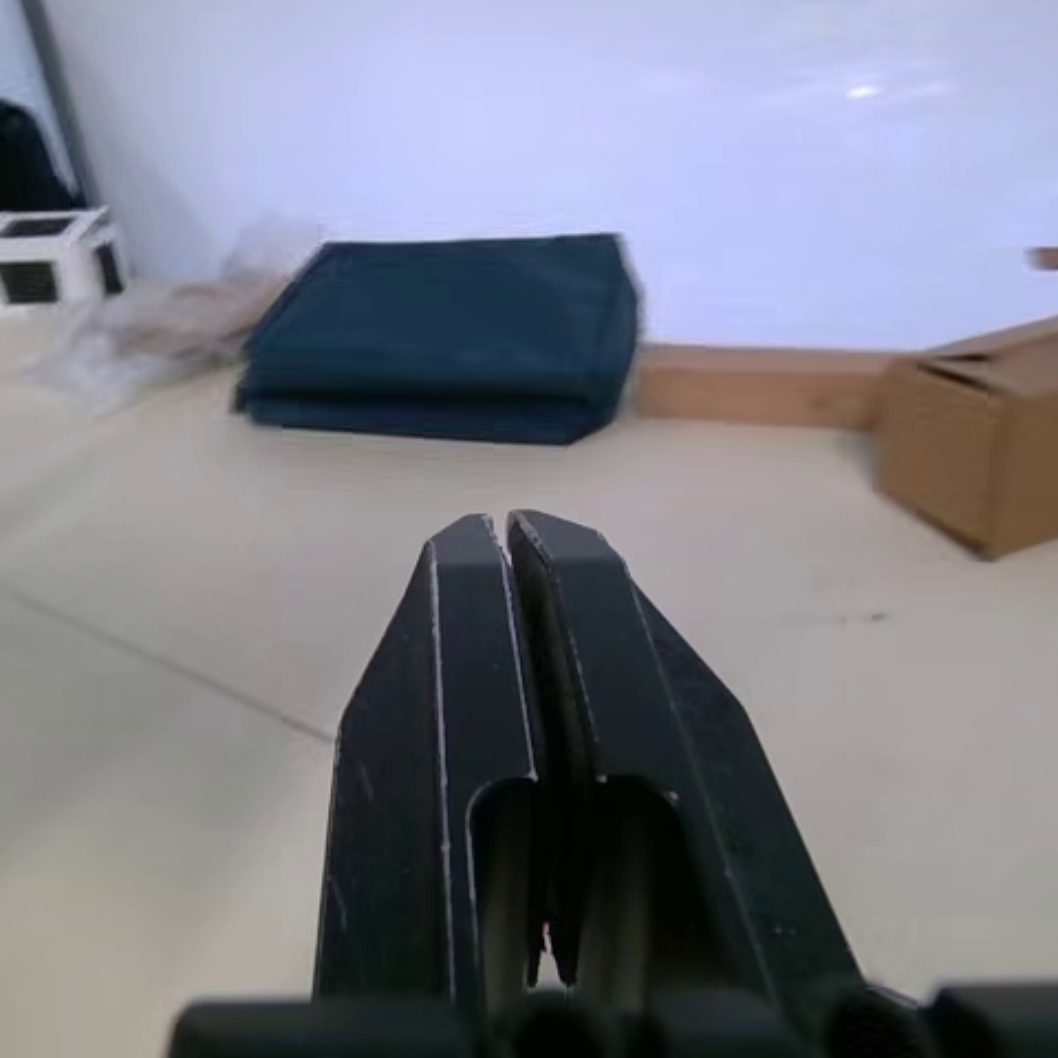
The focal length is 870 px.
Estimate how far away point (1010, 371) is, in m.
0.35
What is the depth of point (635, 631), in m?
0.07
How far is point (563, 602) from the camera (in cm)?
7.2
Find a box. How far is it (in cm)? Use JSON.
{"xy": [1003, 428], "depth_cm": 33.5}
